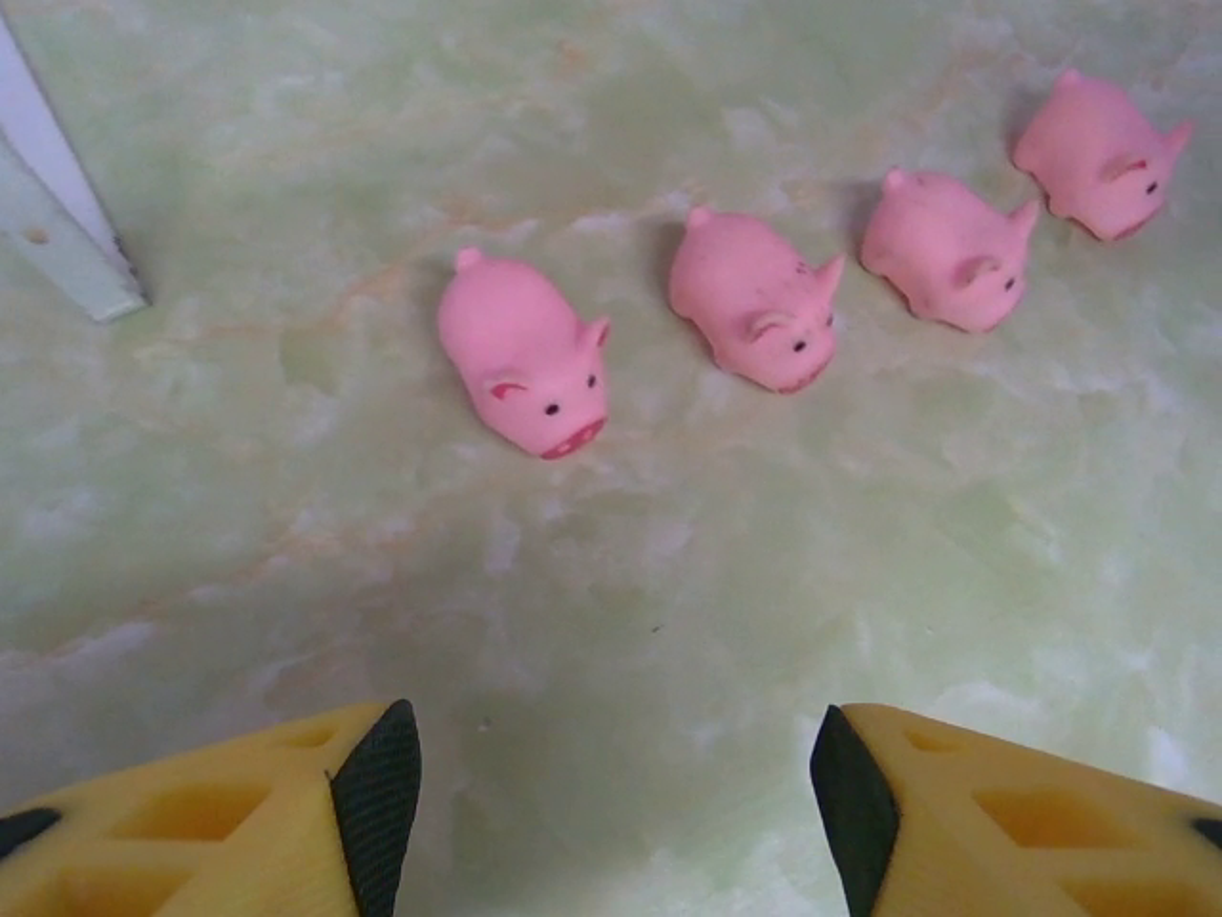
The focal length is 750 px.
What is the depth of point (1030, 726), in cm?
17.7
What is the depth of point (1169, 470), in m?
0.206
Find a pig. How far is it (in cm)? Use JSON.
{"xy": [520, 354], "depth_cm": 16.1}
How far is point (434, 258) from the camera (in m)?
0.194
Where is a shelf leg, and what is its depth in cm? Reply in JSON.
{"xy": [60, 230], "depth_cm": 14.5}
